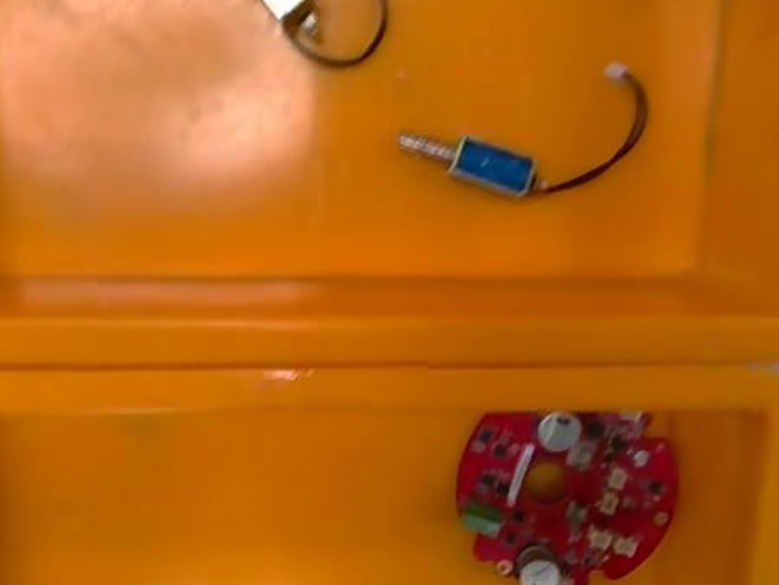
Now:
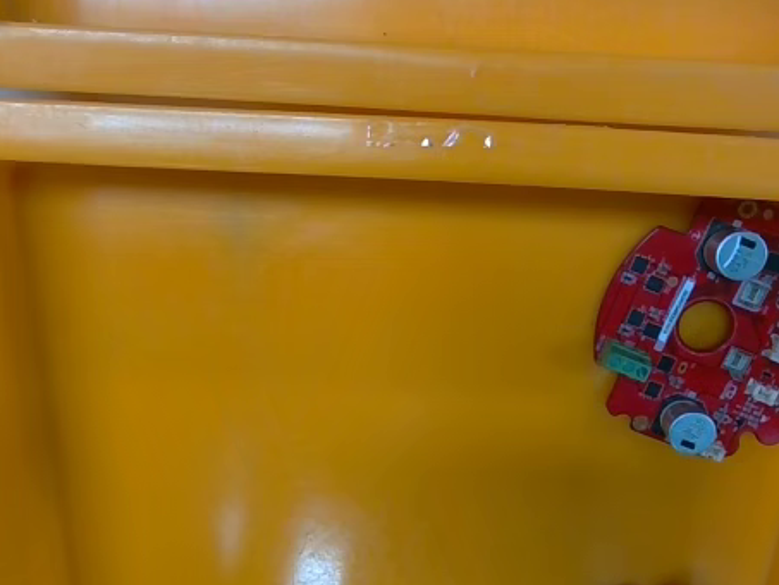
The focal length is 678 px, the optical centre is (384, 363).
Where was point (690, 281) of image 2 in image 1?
[530, 446]
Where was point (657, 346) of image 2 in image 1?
[509, 503]
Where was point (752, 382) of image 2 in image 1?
[592, 528]
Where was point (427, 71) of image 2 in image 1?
[264, 334]
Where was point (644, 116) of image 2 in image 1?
[436, 357]
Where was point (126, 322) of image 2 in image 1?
[53, 508]
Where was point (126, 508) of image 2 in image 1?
out of view
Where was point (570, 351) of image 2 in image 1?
[437, 509]
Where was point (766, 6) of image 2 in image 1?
[559, 230]
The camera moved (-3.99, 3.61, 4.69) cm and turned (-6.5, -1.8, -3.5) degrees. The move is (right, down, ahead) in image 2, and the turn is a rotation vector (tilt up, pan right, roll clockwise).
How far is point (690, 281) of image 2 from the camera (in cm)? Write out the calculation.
Same point in image 1: (530, 446)
Lens distortion: small
Without the rotation = (530, 446) rotated by (6.5, 1.8, 3.5) degrees = (548, 378)
Parallax in x = 548 − 690 = -142 px
Pixels from centre = 548 − 384 = 164 px
Depth = (focal length × move right − pixels from centre × move ahead) ÷ parallax = (678 × (-3.99) − 164 × 4.69) ÷ (-142) = (-2705.22 − 769.16) ÷ (-142) = -3474.38 ÷ (-142) = 24.5 cm
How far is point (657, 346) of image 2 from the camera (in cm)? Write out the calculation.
Same point in image 1: (509, 503)
Lens distortion: small
Without the rotation = (509, 503) rotated by (6.5, 1.8, 3.5) degrees = (522, 433)
Parallax in x = 522 − 657 = -135 px
Pixels from centre = 522 − 384 = 138 px
Depth = (focal length × move right − pixels from centre × move ahead) ÷ parallax = (678 × (-3.99) − 138 × 4.69) ÷ (-135) = (-2705.22 − 647.22) ÷ (-135) = -3352.44 ÷ (-135) = 24.8 cm
